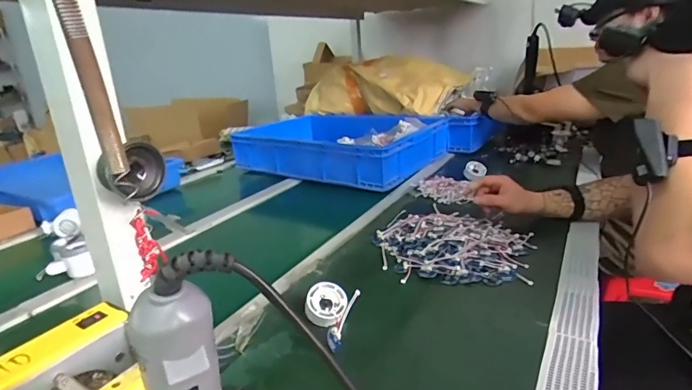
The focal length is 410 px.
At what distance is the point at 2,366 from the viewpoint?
0.30 meters

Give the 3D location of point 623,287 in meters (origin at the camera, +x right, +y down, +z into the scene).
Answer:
(0.750, 0.250, 1.116)

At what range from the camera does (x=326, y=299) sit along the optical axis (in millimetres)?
566

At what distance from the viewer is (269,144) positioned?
1242mm

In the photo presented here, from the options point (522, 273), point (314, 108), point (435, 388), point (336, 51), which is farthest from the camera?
point (336, 51)

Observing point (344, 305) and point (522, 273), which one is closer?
point (344, 305)

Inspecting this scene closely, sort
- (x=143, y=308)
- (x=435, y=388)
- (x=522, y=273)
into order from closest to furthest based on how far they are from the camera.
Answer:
(x=143, y=308), (x=435, y=388), (x=522, y=273)

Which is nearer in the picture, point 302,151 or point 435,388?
point 435,388

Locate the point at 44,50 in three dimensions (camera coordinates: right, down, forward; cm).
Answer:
(-24.8, -11.9, 34.0)

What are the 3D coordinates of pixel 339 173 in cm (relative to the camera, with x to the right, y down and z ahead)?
(-1.7, -5.8, 111.5)

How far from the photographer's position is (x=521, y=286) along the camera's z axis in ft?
2.07

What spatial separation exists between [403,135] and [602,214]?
0.50 m

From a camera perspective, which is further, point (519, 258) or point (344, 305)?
point (519, 258)

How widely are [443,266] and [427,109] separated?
86.4 cm

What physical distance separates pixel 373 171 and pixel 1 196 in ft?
3.01

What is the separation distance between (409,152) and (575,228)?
45.7 cm

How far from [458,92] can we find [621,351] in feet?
3.48

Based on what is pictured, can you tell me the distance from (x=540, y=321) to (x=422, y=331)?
0.16 meters

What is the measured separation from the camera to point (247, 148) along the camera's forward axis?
1314 millimetres

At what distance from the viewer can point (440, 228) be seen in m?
0.75

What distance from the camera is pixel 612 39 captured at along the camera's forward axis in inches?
21.96

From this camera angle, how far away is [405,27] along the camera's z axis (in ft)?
6.91

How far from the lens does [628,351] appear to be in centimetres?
67.8
